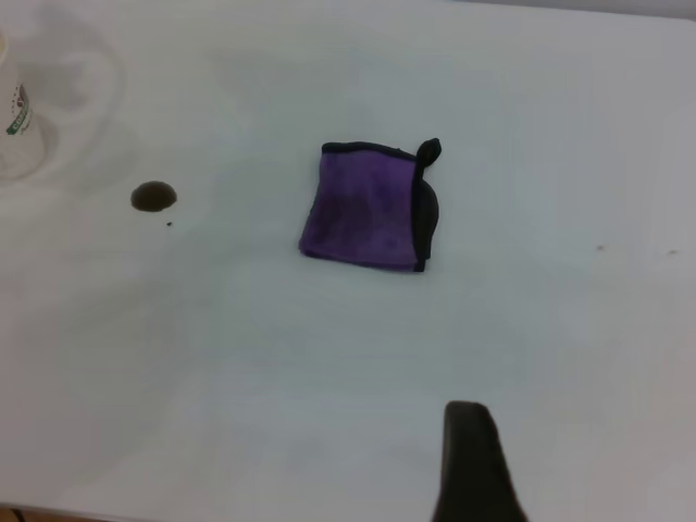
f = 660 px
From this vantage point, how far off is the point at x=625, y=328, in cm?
It's about 52.2 cm away.

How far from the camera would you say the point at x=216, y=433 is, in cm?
Around 48.1 cm.

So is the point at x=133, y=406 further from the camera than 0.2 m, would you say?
yes

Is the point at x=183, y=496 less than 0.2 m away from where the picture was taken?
no

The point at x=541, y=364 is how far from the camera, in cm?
It's 50.6 cm away.

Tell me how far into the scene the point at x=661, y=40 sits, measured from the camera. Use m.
Depth: 0.699 m.

